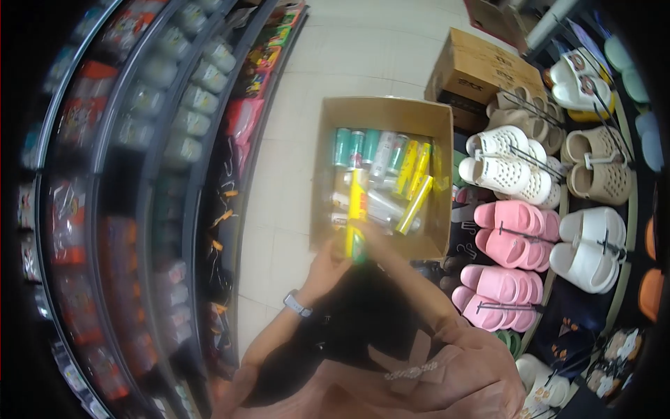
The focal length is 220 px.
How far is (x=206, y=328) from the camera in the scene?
44.22 inches

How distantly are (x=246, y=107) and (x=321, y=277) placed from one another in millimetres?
1248

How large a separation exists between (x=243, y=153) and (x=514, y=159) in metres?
1.404

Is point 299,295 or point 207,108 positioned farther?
point 207,108

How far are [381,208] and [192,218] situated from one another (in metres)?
0.956

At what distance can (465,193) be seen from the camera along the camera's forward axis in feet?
3.426

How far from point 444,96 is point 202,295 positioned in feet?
5.804

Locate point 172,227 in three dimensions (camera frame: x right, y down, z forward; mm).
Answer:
(-876, 38, 853)

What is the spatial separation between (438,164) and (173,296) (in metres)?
1.415

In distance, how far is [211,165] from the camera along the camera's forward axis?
103.5cm

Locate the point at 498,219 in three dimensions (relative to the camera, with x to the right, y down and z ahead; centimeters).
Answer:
(48.6, -0.2, 54.3)

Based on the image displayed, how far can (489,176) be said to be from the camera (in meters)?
0.557

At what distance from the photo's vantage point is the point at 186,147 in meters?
0.798

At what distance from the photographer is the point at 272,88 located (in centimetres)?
127.5

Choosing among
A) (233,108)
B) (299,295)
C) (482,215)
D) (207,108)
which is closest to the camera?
(299,295)

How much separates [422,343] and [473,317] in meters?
0.535

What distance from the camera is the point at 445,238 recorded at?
59.2 centimetres

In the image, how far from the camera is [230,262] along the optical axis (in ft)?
4.326

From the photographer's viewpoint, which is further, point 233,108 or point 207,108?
point 233,108

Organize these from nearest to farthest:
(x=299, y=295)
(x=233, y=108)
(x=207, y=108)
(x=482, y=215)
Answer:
(x=299, y=295), (x=482, y=215), (x=207, y=108), (x=233, y=108)

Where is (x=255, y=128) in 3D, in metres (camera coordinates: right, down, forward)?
(-0.564, -0.594, 1.233)

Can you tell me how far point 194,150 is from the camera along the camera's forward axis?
0.863 m
